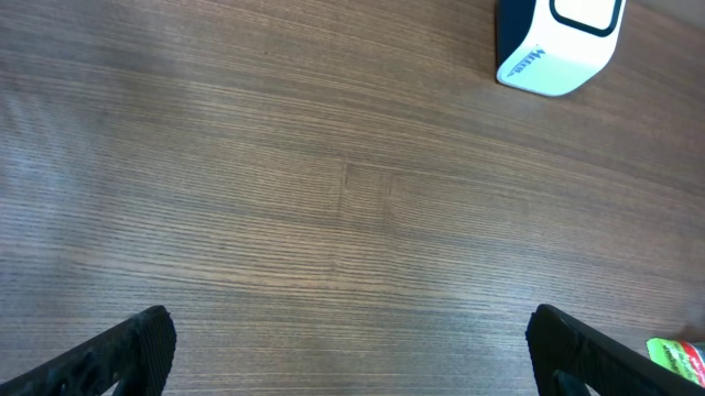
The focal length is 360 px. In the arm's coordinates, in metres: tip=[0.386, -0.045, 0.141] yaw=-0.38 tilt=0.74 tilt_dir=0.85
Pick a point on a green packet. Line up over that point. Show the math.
Green packet: pixel (676, 355)
Going straight down, the gripper lands at: (284, 300)
Error right in the image ≈ 0.350 m
Error up in the image ≈ -0.050 m
Image right, in the arm's axes = (cos(yaw), sin(yaw)) = (cos(-0.38), sin(-0.38)) = (0.929, -0.371)
Image up, in the arm's axes = (-sin(yaw), cos(yaw)) = (0.371, 0.929)
Move = error right × image right + error up × image up = 0.350 × (0.929, -0.371) + (-0.050) × (0.371, 0.929) = (0.307, -0.176) m
New position = tip + move = (0.386, -0.045) + (0.307, -0.176) = (0.693, -0.221) m
Distance to move = √(0.307² + (-0.176)²) = 0.354 m
Already lined up (within 0.02 m)? 0.354 ≥ 0.02, so no
